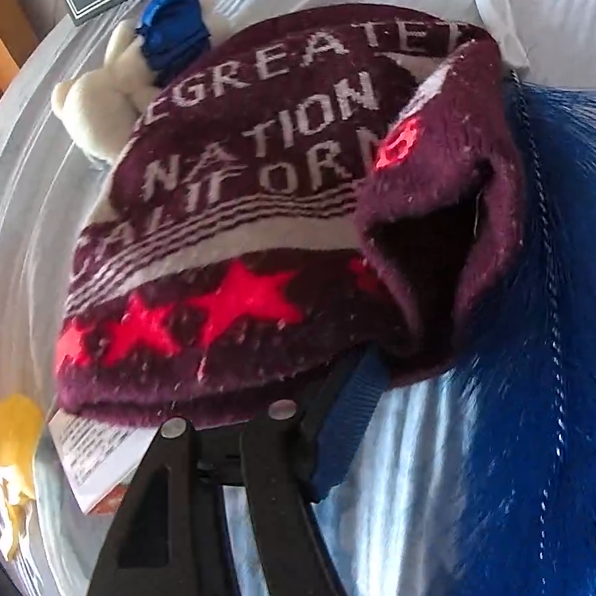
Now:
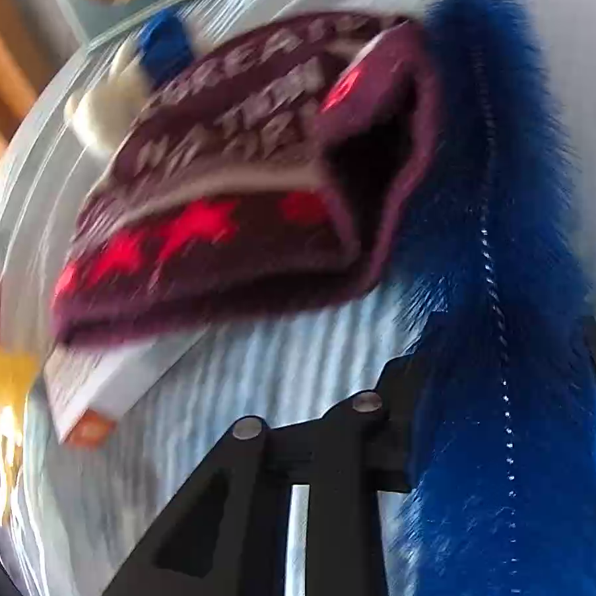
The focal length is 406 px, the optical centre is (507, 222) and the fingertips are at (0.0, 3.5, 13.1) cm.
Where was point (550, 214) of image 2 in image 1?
out of view
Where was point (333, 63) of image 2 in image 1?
[392, 81]
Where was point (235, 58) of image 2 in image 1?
[267, 56]
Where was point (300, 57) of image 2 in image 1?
[351, 67]
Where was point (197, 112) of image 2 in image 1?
[220, 120]
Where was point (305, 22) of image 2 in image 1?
[349, 19]
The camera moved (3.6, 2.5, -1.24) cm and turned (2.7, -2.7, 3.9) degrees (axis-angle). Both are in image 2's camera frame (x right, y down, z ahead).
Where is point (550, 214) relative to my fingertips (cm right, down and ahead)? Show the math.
Same point in image 1: out of view, so can't triangulate
Estimated depth ≈ 13.8 cm
Right of the camera = (x − centre x) × depth / focal length = (550 − 507) × 13.8 / 406 = 1.5 cm
Down from the camera = (y − centre y) × depth / focal length = (214 − 222) × 13.8 / 406 = -0.3 cm
Offset = (right, down, depth) − fingertips = (1.5, -0.3, 13.8) − (0.0, 3.5, 13.1) = (1.5, -3.8, 0.7) cm
Would closing now pinch that exact spot? no
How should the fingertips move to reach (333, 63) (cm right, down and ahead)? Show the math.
Same point in image 1: (392, 81)
Lens distortion: too large to triangulate
Estimated depth ≈ 15.1 cm
Right of the camera ≈ -7.3 cm
Down from the camera ≈ -6.7 cm
Offset = (right, down, depth) − fingertips = (-7.3, -6.7, 15.1) − (0.0, 3.5, 13.1) = (-7.3, -10.2, 2.0) cm
Would closing now pinch that exact spot? no
